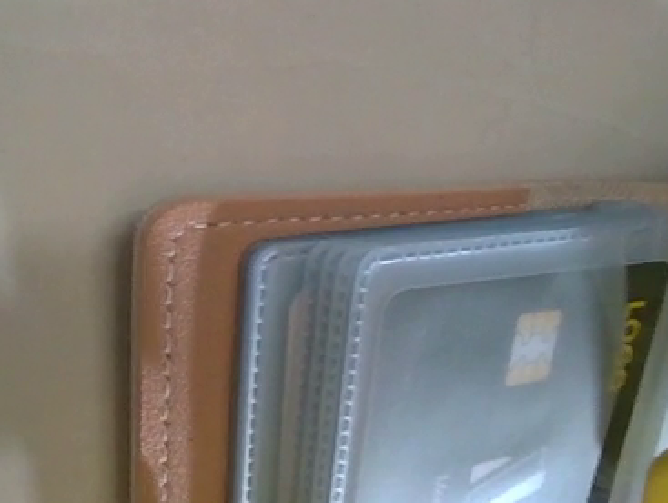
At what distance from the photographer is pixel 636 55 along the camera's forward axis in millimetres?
117

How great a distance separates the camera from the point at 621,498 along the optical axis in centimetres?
13.5

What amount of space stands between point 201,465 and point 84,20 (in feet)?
0.173

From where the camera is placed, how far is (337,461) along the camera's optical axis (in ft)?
0.288

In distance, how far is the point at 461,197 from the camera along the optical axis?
4.10 inches

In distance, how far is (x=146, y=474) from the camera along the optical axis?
3.39 inches

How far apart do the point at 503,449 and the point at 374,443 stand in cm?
2.7

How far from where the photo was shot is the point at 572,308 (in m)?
0.110

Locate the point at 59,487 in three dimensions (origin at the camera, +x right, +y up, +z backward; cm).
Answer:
(-3.4, -2.9, -8.4)

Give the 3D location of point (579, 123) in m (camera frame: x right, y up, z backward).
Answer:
(0.038, 0.020, -0.115)

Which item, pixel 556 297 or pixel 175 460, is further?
pixel 556 297

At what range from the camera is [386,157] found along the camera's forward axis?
0.097 metres

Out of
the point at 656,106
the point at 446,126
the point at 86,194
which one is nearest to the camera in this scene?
the point at 86,194

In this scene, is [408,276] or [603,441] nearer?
[408,276]

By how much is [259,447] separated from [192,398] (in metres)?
0.011

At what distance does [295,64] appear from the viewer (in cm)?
8.6

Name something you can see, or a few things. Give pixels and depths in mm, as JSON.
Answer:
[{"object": "tan card holder", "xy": [172, 363], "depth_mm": 83}]
